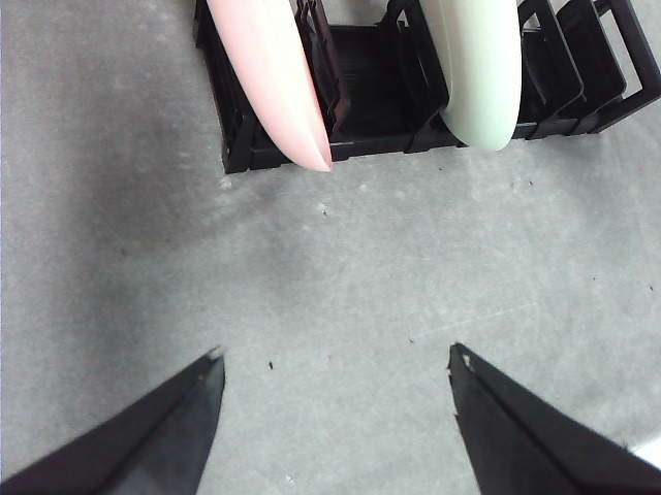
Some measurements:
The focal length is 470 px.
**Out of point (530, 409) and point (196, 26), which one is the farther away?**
Point (196, 26).

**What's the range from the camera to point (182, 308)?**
31.5 cm.

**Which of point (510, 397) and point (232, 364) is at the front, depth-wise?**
Point (510, 397).

